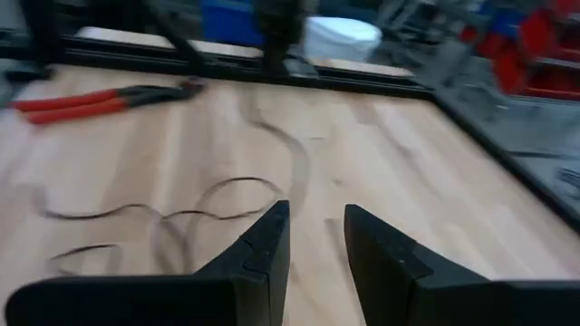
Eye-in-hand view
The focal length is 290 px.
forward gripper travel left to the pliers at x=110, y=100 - 31.8 centimeters
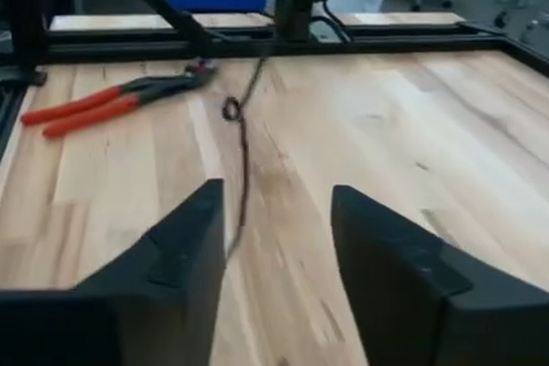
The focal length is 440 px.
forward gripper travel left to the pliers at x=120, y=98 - 38.8 centimeters
